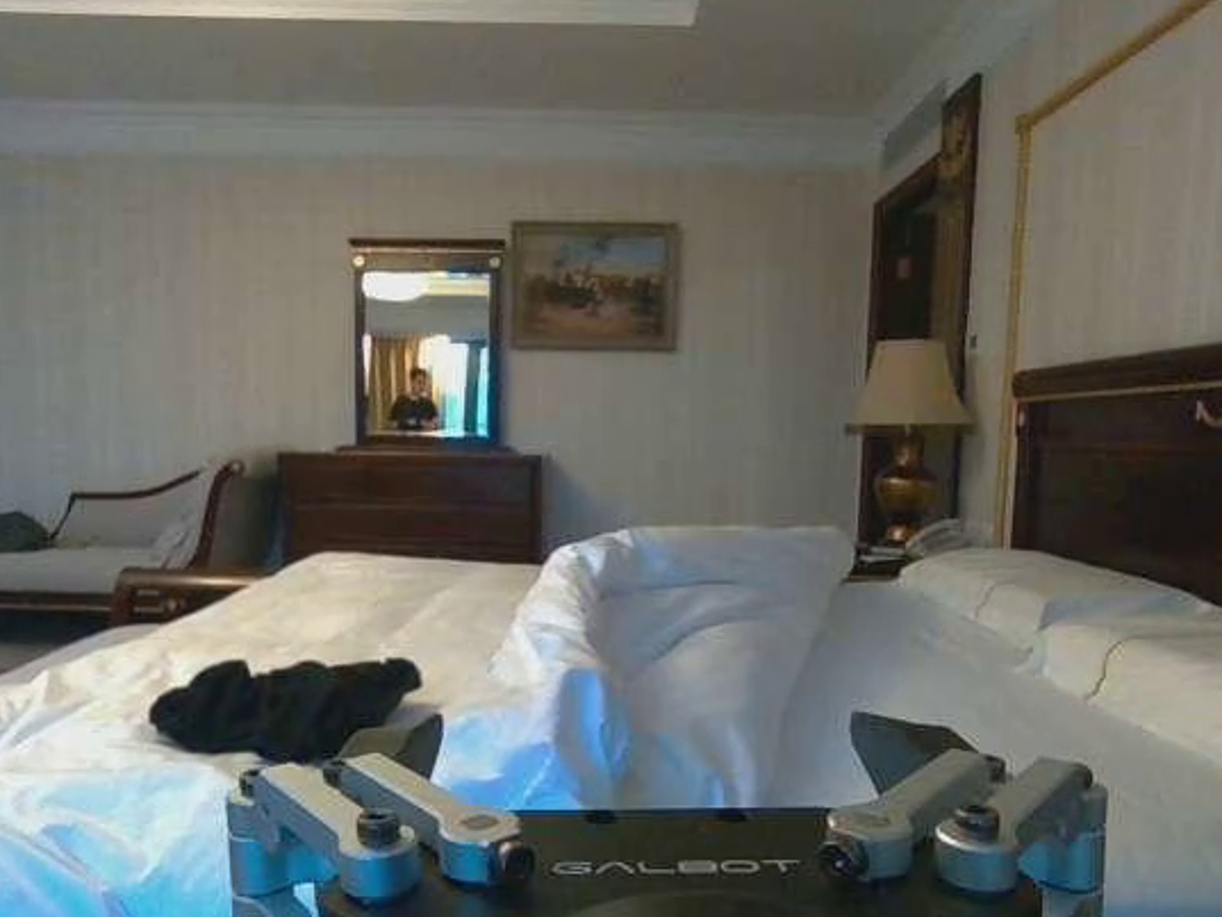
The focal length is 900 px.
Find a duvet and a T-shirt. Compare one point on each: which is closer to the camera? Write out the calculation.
Duvet: at (663, 651), depth ≈ 117.0 cm
T-shirt: at (285, 704), depth ≈ 106.0 cm
Depths: 106.0 < 117.0
Answer: T-shirt
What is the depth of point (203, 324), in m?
4.33
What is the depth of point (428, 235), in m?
4.29
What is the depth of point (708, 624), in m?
1.27
